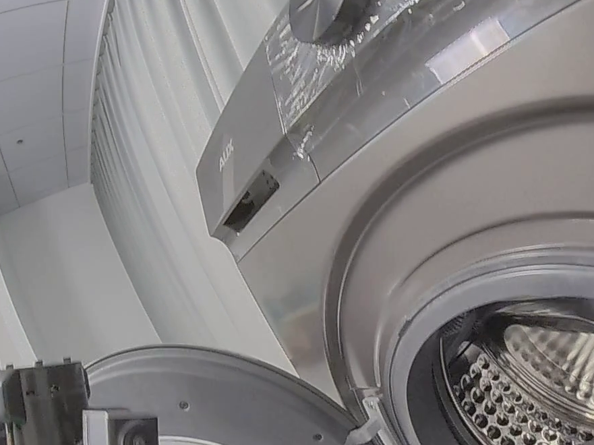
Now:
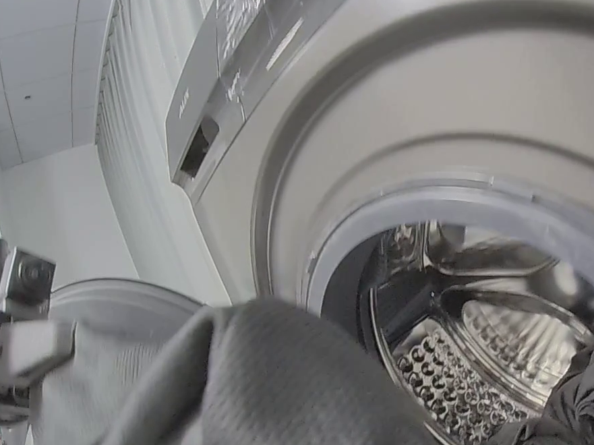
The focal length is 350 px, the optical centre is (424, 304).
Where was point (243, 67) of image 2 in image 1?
[317, 124]
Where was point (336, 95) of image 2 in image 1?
[441, 162]
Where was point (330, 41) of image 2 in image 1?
[444, 108]
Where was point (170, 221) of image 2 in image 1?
[178, 258]
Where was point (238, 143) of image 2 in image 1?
[308, 203]
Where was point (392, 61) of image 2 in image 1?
[517, 134]
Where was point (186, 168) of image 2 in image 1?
[230, 223]
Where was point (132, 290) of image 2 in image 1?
[185, 357]
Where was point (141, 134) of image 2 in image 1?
[140, 173]
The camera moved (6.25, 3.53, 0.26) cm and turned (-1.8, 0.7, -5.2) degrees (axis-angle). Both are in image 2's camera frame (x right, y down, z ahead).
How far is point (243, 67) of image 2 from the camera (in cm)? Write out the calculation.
In image 1: (317, 124)
Lens distortion: too large to triangulate
Depth ~ 19.0 cm
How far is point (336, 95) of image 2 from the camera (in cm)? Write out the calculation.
In image 1: (441, 162)
Lens distortion: too large to triangulate
Depth ~ 17.2 cm
